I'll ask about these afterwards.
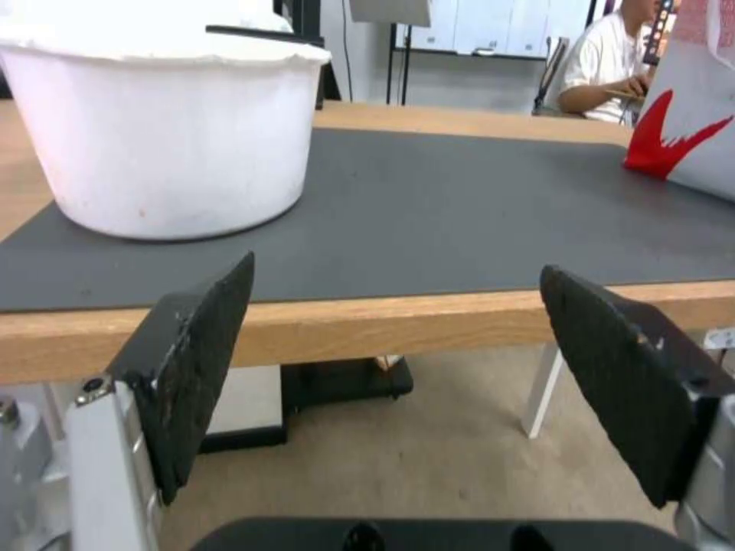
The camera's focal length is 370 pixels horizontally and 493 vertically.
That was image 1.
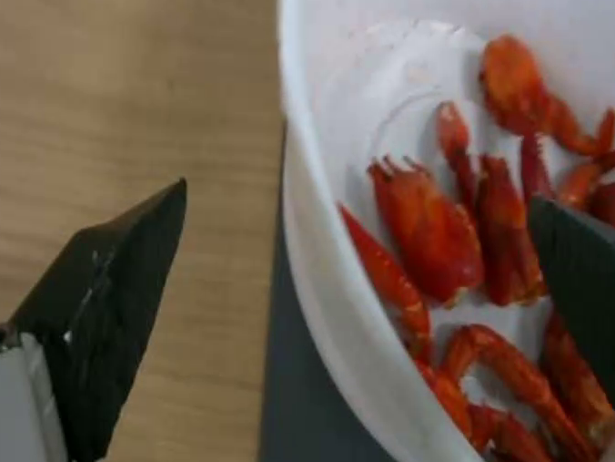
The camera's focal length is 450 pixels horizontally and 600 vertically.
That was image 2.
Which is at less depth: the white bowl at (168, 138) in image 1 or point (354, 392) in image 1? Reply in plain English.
It's the white bowl at (168, 138) in image 1.

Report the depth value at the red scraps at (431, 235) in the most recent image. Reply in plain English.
Estimated at 18.5 cm.

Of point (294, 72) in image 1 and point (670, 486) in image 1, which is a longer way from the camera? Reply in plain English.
Farther: point (294, 72) in image 1

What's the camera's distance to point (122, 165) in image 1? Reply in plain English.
About 23.3 cm.

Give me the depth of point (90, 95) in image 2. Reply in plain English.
20.3 cm, roughly.

